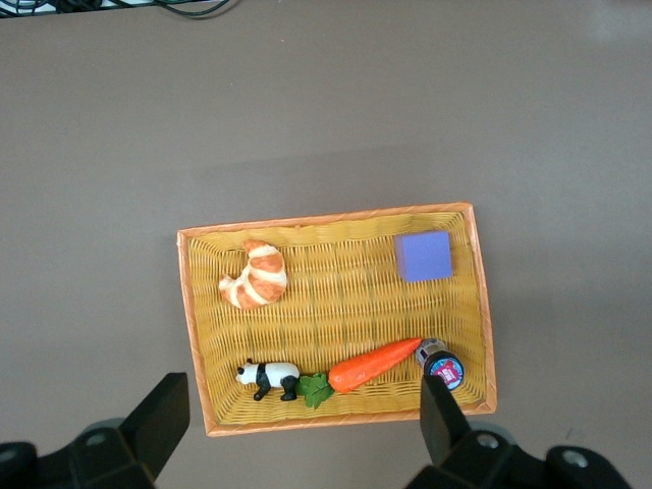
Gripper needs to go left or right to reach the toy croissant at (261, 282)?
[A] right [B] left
[B] left
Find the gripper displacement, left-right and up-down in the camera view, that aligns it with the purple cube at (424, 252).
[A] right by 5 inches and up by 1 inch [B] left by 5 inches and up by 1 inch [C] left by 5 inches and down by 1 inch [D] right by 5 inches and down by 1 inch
[A] right by 5 inches and up by 1 inch
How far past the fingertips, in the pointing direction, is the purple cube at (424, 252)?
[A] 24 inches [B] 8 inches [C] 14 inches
[C] 14 inches
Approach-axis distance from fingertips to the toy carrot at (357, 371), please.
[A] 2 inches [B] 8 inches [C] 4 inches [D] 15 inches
[D] 15 inches
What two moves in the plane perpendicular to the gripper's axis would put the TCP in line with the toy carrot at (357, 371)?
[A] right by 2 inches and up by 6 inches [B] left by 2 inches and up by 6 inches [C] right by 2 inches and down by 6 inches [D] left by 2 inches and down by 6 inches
[C] right by 2 inches and down by 6 inches
